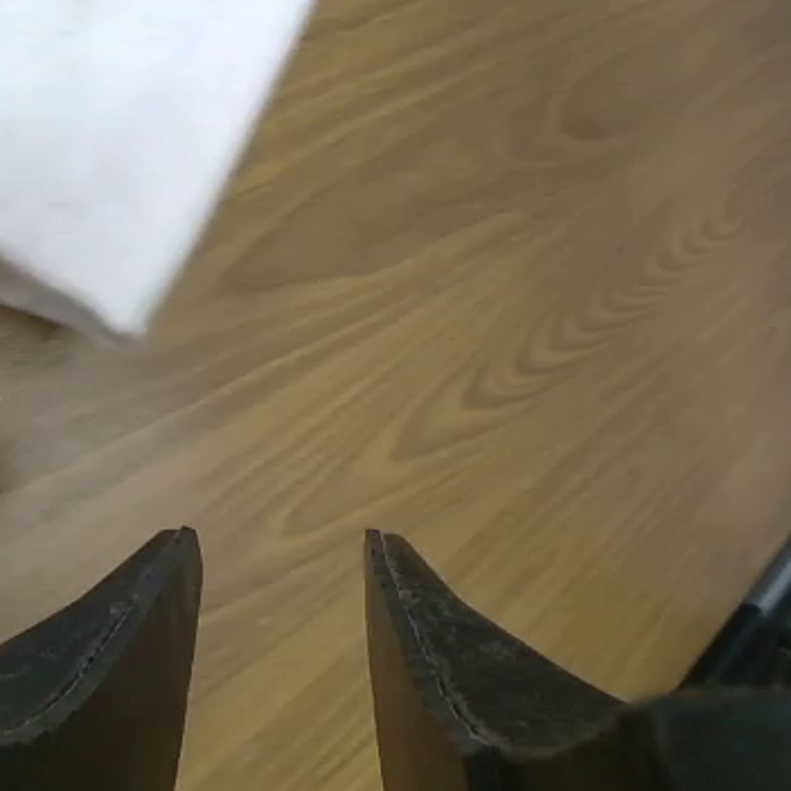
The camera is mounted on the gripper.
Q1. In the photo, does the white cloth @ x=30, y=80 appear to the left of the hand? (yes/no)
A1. yes

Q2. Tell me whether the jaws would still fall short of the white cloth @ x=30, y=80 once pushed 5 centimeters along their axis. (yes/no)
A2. yes

